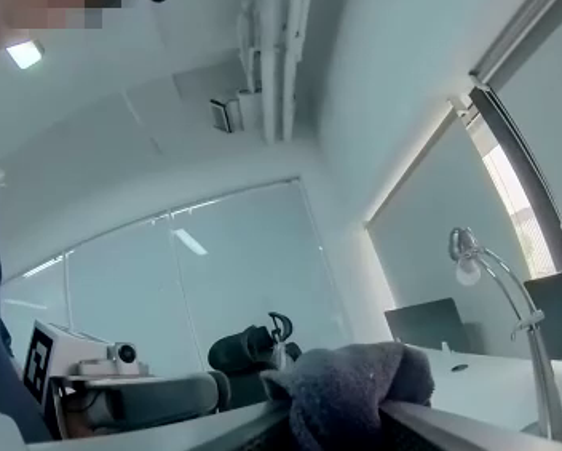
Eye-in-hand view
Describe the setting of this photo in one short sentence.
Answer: It is an indoor office-like room with pale walls and large covered or frosted panels.
Seen from the camera, which is farther off, the point at <534, 403> or the cloth at <342, 402>? Use a full sentence.
Answer: Between the point at <534, 403> and the cloth at <342, 402>, the object deeper in the scene is the point at <534, 403>.
Depth reading at the point at <166, 389>? No need to be exact. Use a full sentence.
Answer: The image puts the point at <166, 389> at a depth of 0.13 m.
Quick check: how far is the cloth at <342, 402> from the point at <240, 263>? No need to be exact. Use a full sentence.
Answer: Between the cloth at <342, 402> and the point at <240, 263>, the distance is 1.89 m.
In this image, which is closer: the point at <551, 431> or the point at <324, 200>? Use a full sentence.
Answer: Out of the point at <551, 431> and the point at <324, 200>, closest to the camera is the point at <551, 431>.
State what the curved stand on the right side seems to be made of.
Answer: It seems to be made of shiny metal.
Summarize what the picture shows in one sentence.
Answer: A tilted, wide-angle view shows an office-like room with a grey cloth draped over an edge in the foreground, a curved silver stand on the right, a dark chair, a small white camera-like device on the left, and pipes along the ceiling.
